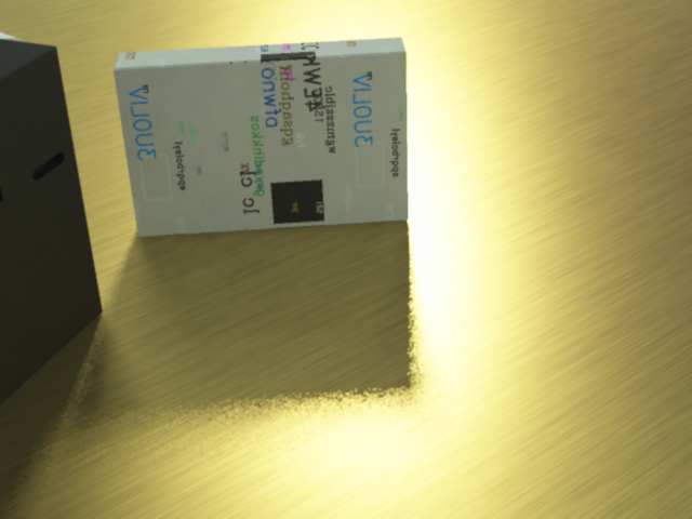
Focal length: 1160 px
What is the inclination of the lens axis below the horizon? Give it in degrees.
roughly 31 degrees
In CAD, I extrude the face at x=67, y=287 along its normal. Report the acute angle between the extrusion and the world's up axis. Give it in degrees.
roughly 90 degrees
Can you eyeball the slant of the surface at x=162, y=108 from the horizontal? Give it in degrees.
roughly 90 degrees
